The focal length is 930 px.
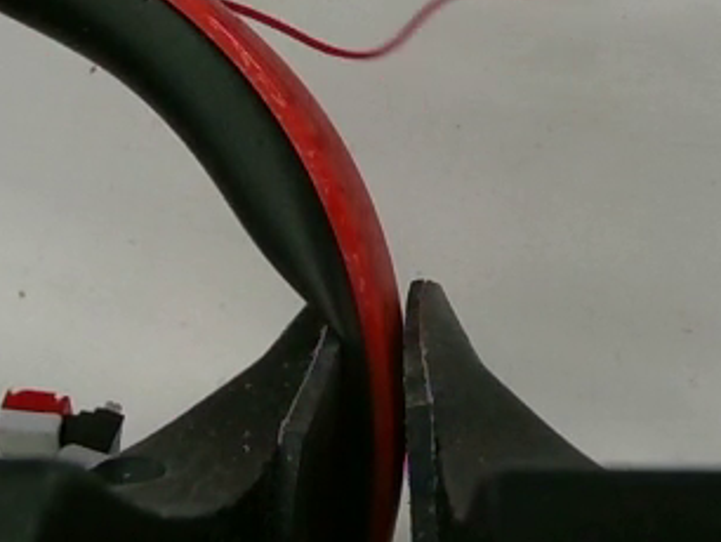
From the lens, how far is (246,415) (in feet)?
0.319

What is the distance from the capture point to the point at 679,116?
0.422 m

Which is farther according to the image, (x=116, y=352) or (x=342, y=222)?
(x=116, y=352)

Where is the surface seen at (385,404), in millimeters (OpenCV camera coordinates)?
(3, 17, 121)

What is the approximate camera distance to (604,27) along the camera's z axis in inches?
17.88

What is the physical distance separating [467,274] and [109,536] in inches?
17.07

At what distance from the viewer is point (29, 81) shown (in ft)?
2.352

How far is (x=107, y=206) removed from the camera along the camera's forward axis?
0.632 meters

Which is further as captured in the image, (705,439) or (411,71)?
(411,71)

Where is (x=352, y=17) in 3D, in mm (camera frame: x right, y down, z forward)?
(-5, -153, 549)

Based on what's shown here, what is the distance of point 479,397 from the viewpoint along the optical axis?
105 millimetres

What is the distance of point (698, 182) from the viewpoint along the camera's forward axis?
1.347 feet

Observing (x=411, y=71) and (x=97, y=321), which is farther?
(x=97, y=321)

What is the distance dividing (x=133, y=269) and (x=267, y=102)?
505mm

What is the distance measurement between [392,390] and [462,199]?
0.364 metres

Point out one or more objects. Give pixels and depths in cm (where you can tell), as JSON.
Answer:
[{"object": "cable", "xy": [345, 53]}, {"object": "headband", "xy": [236, 107], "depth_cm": 11.9}]

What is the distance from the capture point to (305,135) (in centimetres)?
11.8

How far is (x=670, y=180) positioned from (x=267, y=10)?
295 millimetres
